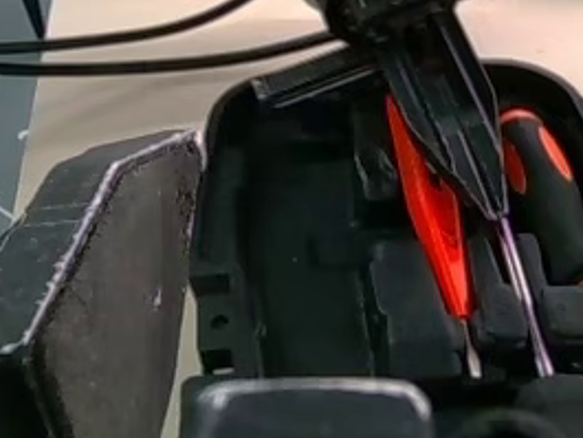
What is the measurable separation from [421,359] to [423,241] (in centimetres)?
4.4

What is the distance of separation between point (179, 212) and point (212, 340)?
153 millimetres

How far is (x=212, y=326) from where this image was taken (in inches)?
9.85

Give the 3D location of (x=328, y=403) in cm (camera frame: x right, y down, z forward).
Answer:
(0.2, 1.0, 5.1)

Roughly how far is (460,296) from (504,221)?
3.8 centimetres

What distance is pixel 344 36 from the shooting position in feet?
1.03

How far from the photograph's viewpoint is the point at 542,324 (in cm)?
25.2

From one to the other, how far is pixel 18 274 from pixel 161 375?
0.083 feet

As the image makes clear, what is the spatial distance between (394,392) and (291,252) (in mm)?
241

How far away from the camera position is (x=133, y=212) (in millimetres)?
81

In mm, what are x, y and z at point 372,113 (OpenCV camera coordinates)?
(31, -40, 322)

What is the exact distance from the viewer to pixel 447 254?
26.9cm

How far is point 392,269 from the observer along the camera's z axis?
266mm

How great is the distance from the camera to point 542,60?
1.311 feet

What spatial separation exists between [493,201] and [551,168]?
3.0cm

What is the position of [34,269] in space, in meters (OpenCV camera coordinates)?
(-0.019, 0.003, 0.068)

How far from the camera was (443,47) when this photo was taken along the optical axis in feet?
0.94

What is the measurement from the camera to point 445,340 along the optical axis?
0.812ft
